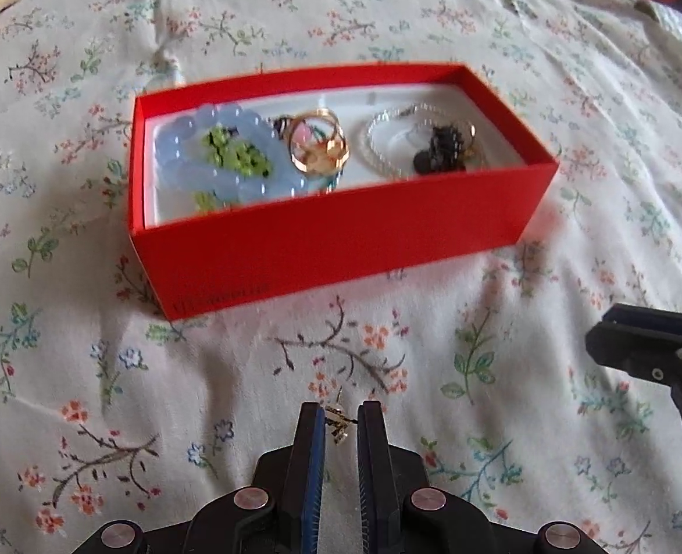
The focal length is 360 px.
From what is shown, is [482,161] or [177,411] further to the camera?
[482,161]

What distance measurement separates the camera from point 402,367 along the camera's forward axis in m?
0.164

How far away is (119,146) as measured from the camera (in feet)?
0.725

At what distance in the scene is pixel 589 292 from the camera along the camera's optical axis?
0.627 ft

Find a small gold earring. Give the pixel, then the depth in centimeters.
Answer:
(335, 420), 15.3 centimeters

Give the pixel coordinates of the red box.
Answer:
(334,238)

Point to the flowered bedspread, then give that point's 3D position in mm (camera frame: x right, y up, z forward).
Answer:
(54, 371), at (-120, -38, 145)

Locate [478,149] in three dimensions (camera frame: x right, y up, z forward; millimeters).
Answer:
(69, 64, 199)

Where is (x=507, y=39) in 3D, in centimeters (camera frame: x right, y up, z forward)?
(15.9, 23.1, 34.0)

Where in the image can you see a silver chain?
(382, 147)

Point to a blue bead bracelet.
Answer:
(214, 154)

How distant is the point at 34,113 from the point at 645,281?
1.387 feet

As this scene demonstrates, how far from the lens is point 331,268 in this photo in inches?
6.88

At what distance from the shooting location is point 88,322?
0.520 feet

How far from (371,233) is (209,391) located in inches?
3.46

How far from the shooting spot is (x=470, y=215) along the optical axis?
0.176 m

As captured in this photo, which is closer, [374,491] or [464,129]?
[374,491]

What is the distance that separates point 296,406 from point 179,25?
31.0 centimetres

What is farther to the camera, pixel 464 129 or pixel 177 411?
pixel 464 129

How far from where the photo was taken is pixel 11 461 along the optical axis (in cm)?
12.1

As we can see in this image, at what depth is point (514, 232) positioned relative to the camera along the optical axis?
20.1 cm

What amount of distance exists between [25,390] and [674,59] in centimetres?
65.9
